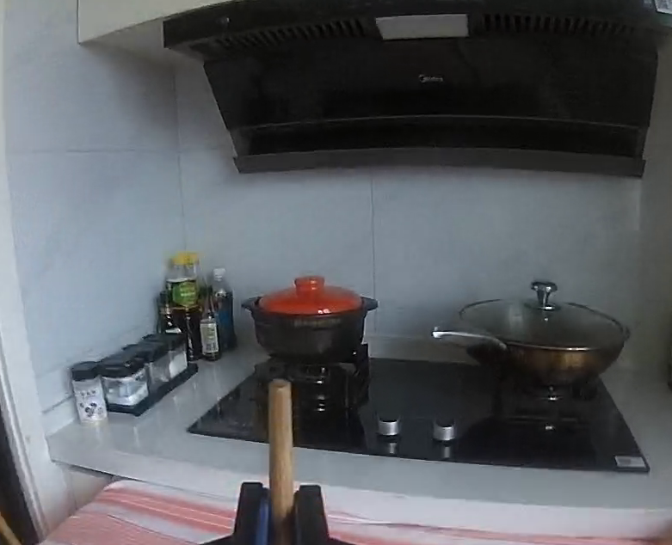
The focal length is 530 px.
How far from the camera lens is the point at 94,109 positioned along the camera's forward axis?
954mm

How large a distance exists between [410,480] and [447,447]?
0.353ft

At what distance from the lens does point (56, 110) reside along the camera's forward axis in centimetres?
84.4

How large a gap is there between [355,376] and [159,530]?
469mm

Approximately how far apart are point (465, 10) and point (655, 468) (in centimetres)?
75.7

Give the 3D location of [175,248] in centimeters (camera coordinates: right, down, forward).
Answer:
(-39.3, -6.4, 126.9)

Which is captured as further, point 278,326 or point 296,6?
point 278,326

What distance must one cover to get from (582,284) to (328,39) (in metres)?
0.739

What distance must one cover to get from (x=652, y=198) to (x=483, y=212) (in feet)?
1.328

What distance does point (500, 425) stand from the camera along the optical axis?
2.711 feet

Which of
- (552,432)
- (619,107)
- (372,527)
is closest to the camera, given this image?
(372,527)

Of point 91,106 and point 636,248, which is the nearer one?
point 91,106

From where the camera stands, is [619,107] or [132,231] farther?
[132,231]

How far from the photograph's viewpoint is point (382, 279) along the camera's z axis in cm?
121.8

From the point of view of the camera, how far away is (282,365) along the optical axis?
0.977 metres

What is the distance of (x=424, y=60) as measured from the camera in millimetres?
936

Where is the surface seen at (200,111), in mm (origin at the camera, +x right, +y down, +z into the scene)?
(-327, -414, 1259)

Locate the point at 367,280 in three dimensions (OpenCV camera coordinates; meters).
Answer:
(0.074, 0.018, 1.226)

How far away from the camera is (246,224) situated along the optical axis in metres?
1.277

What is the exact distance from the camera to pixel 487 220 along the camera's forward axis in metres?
1.139

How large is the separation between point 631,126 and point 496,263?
43.4cm

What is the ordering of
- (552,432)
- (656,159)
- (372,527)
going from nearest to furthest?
(372,527) → (552,432) → (656,159)

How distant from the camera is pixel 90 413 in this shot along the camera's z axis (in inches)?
33.45
